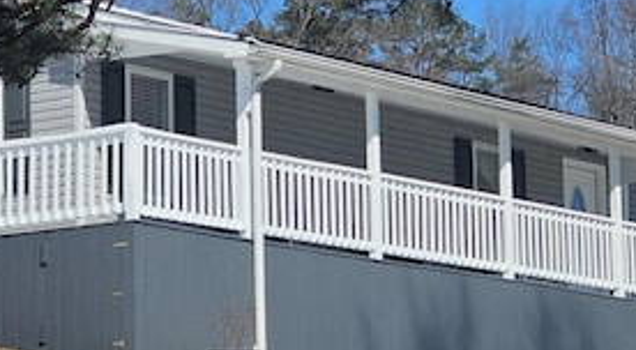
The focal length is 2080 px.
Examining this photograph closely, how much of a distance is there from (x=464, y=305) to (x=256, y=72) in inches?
151

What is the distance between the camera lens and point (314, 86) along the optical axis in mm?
22796

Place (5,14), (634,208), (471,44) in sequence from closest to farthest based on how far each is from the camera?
(5,14), (634,208), (471,44)

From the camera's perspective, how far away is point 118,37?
817 inches

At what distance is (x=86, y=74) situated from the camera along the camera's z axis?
21.7 m

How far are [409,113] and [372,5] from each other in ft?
44.1

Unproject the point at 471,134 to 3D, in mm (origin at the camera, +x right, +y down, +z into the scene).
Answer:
(2003, -530, 27523)

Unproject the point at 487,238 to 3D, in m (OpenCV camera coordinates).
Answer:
(1.86, 0.70, 23.14)

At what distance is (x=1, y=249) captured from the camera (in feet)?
64.7

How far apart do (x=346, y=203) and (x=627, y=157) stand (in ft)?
25.6

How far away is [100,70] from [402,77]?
329cm

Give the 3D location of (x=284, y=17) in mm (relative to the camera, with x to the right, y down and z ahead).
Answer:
(-816, -3861, 50997)

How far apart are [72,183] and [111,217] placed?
1191 mm

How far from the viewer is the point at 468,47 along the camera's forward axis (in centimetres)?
5703

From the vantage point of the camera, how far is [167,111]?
22.7 meters

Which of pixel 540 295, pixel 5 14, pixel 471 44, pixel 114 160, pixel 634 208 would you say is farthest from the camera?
pixel 471 44

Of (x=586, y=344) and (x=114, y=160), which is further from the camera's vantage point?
(x=586, y=344)

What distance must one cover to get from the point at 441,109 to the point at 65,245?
19.4 feet

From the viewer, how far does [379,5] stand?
1310 cm

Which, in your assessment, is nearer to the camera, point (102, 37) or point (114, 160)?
point (102, 37)

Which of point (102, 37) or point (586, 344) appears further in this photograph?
point (586, 344)

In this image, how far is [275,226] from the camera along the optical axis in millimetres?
20406

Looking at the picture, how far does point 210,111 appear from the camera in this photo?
23.2m
